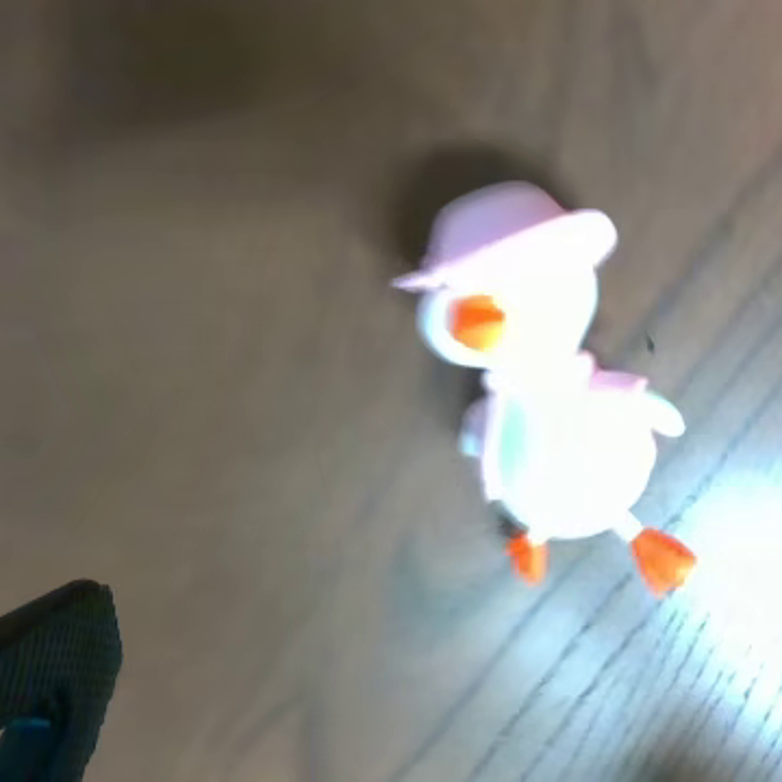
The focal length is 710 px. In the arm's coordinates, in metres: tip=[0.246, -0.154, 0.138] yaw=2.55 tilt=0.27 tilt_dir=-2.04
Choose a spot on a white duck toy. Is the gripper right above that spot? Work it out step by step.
White duck toy: pixel (548, 413)
Where the gripper would land: (460, 419)
Offset right in the picture ≈ 0.027 m
Offset up in the picture ≈ 0.011 m
Picture right, in the arm's axes = (cos(yaw), sin(yaw)) = (cos(2.55), sin(2.55)) = (-0.830, 0.558)
Picture up, in the arm's axes = (-sin(yaw), cos(yaw)) = (-0.558, -0.830)
Move = offset right * picture right + offset up * picture up = 0.027 * (-0.830, 0.558) + 0.011 * (-0.558, -0.830) = (-0.029, 0.006) m
Goal = tip + move = (0.246, -0.154) + (-0.029, 0.006) = (0.217, -0.148) m
Length of the move = sqrt((-0.029)^2 + 0.006^2) = 0.030 m
Lined up (within 0.02 m)? 0.030 >= 0.02, so no
